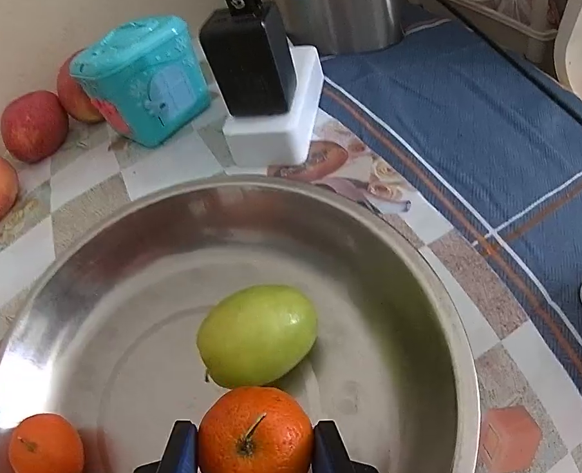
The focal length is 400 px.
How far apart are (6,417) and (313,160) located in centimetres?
23.6

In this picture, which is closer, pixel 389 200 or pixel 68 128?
pixel 389 200

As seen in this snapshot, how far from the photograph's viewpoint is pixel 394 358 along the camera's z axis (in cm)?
15.9

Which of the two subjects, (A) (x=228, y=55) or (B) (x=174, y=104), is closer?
(A) (x=228, y=55)

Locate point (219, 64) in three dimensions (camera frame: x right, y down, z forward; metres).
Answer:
(-0.037, -0.100, 0.209)

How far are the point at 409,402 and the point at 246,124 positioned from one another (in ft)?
0.597

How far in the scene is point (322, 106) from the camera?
0.939ft

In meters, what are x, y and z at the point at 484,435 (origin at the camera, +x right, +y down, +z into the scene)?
(0.083, 0.077, 0.135)

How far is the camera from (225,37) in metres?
0.193

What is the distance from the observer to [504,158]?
0.746 feet

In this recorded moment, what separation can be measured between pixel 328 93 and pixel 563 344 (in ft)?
0.767

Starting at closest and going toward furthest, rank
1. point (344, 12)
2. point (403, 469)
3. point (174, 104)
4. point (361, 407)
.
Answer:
point (403, 469) < point (361, 407) < point (174, 104) < point (344, 12)

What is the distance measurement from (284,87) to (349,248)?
0.107 meters

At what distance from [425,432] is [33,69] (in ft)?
1.603

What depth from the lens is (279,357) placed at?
0.146 metres

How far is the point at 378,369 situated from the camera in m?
0.160

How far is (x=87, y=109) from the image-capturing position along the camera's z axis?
1.081ft

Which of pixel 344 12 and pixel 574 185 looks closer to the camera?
pixel 574 185

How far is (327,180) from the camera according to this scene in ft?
0.785

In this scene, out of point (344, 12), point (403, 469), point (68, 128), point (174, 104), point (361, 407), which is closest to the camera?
point (403, 469)

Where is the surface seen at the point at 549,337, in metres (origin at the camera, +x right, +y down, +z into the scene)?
(0.125, 0.039, 0.155)

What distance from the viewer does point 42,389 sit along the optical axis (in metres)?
0.175

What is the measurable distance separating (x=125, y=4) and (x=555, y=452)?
519 millimetres
